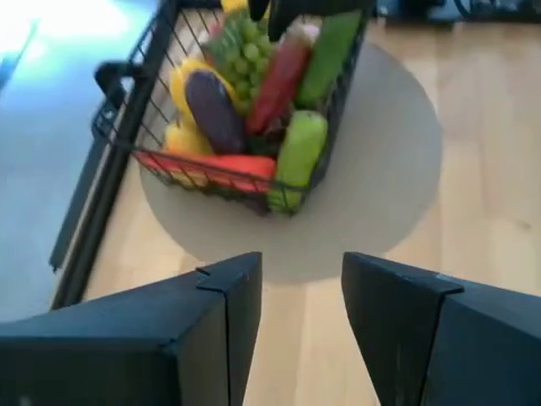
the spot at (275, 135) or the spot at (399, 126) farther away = The spot at (399, 126).
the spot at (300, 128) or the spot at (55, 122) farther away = The spot at (55, 122).
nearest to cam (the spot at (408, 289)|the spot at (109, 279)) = The spot at (408, 289).
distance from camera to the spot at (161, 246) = 42.2 cm.
